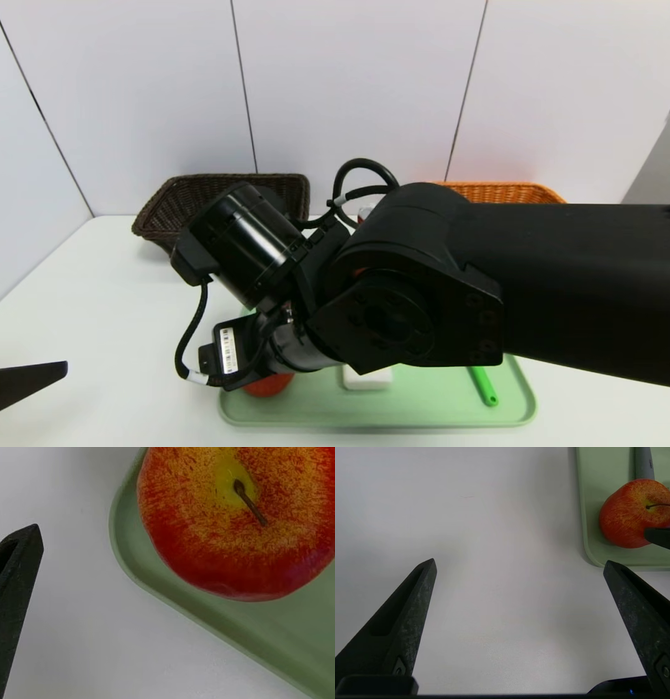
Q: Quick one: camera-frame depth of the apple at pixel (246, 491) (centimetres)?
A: Around 14.2 centimeters
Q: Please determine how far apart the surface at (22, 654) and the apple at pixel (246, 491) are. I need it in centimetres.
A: Around 16.9 centimeters
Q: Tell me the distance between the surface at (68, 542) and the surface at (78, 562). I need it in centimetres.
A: Around 1.2 centimeters
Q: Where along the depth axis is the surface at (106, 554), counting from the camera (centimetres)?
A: Around 22.4 centimeters
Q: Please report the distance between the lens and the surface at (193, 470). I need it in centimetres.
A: Around 13.8 centimeters
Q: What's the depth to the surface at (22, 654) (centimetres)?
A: Around 24.6 centimeters
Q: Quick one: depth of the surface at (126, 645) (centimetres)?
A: Around 23.0 centimeters
